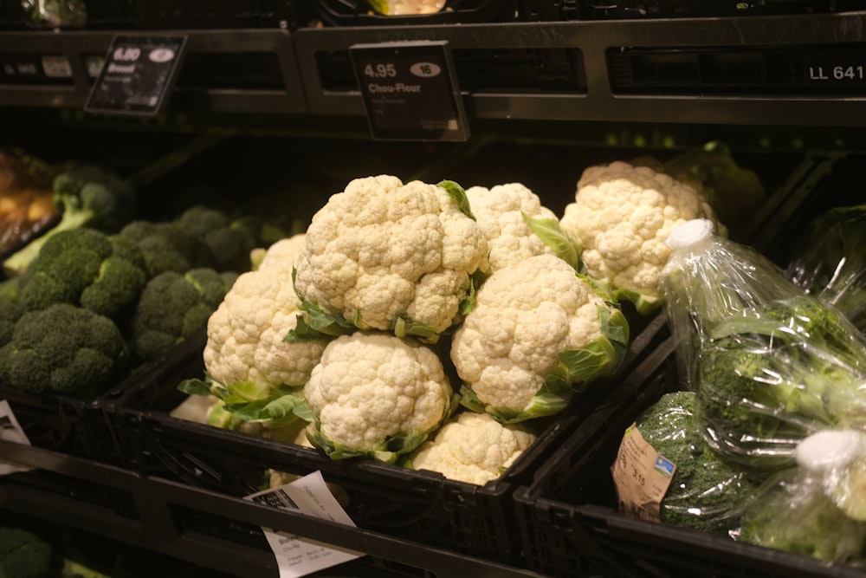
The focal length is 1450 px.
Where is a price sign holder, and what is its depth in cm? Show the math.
Pixel: (410, 91)
Endpoints: (353, 44), (468, 139)
Span in pixels = sqrt((468 - 353)**2 + (139 - 44)**2) = 149 px
Real span ~ 13.7 cm
Distance from the camera = focal length * real span / span in pixels = 1450 * 13.7 / 149 = 133.3 cm
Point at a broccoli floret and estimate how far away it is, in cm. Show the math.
Pixel: (695, 468)
Endpoints: (661, 399), (725, 532)
Span in pixels = sqrt((725 - 661)**2 + (532 - 399)**2) = 148 px
Real span ~ 11.8 cm
Distance from the camera = focal length * real span / span in pixels = 1450 * 11.8 / 148 = 115.6 cm
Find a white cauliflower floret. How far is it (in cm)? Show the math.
Pixel: (390, 255)
Endpoints: (299, 260), (486, 250)
Span in pixels = sqrt((486 - 299)**2 + (260 - 250)**2) = 187 px
Real span ~ 16.2 cm
Distance from the camera = focal length * real span / span in pixels = 1450 * 16.2 / 187 = 125.6 cm
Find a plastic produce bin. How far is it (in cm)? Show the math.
Pixel: (357, 481)
Endpoints: (119, 446), (530, 477)
Span in pixels = sqrt((530 - 119)**2 + (477 - 446)**2) = 412 px
Real span ~ 36.0 cm
Distance from the camera = focal length * real span / span in pixels = 1450 * 36.0 / 412 = 126.7 cm
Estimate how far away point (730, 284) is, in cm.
122.9
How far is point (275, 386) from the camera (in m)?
1.361
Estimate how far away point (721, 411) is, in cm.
112.7
